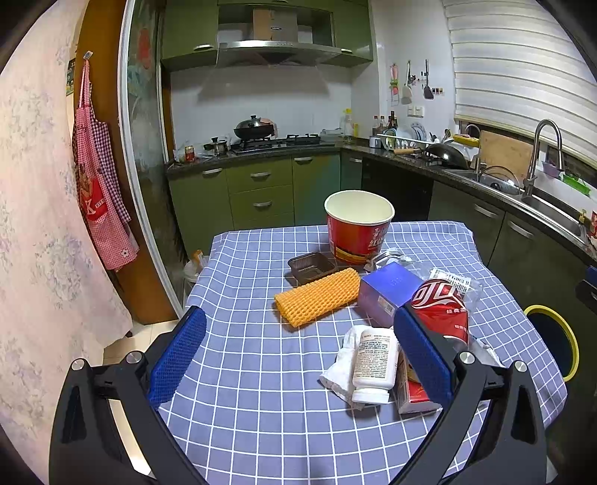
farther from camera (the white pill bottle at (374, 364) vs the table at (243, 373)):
the table
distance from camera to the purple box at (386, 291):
29.1cm
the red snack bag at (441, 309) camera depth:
21.6cm
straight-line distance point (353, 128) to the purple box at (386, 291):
221.9cm
